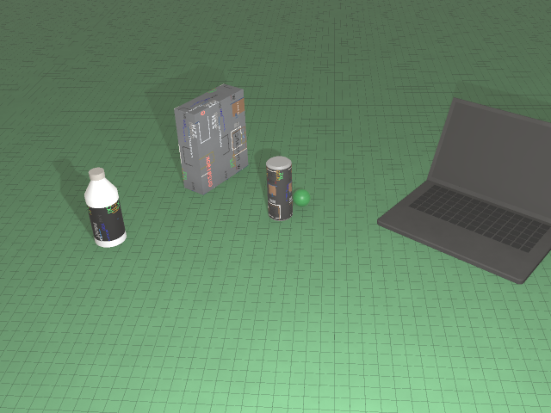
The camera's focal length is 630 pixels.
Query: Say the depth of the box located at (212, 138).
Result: approximately 1.42 meters
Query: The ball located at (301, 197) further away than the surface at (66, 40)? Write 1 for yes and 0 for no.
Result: 0
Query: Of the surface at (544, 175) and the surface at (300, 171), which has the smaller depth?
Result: the surface at (544, 175)
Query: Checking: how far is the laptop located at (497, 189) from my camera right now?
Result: approximately 1.36 meters
